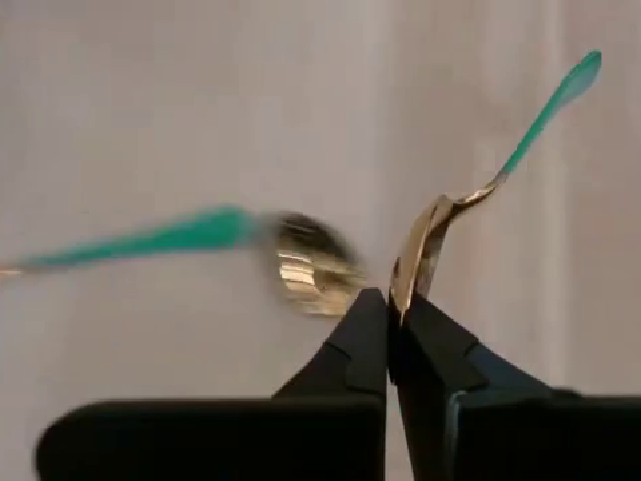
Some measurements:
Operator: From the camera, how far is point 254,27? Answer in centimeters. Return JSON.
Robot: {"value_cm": 22.7}
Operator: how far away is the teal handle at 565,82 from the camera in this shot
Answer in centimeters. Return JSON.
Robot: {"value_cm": 22.8}
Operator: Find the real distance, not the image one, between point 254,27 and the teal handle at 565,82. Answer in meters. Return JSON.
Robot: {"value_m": 0.169}
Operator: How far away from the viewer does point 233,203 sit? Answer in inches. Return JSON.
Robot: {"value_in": 8.4}
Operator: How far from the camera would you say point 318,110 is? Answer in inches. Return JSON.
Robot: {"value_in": 8.7}
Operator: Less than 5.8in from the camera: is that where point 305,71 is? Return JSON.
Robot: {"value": false}
